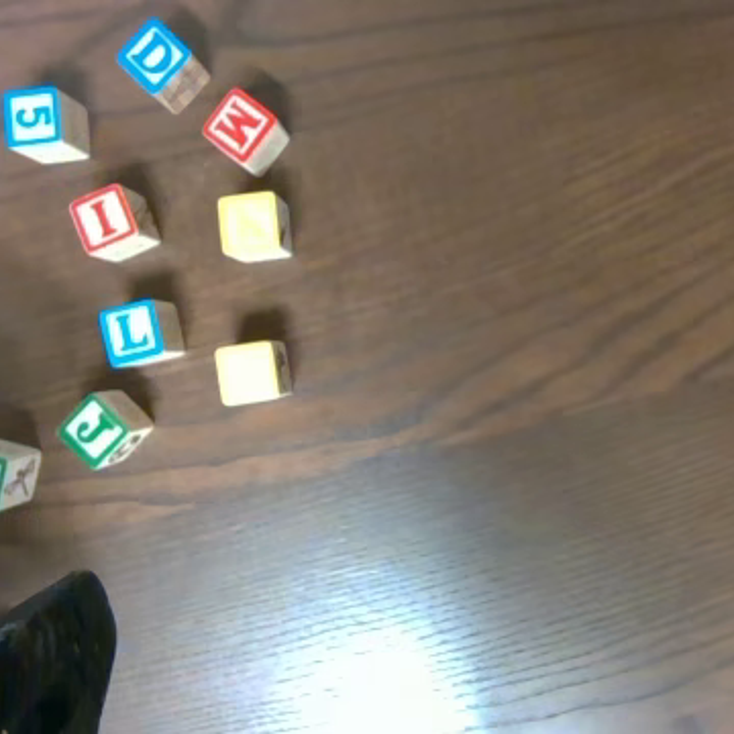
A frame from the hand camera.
### Grasp planning: width of the red-lettered cube at (113, 215)? Report lengths in millimeters. Just the number.
38

### Tell me if the green-framed cube at (109, 427) is wider than 74 mm.
no

### So how far away from us is the red-lettered cube at (113, 215) in this picture? Report lengths in millimeters. Just the number.
349

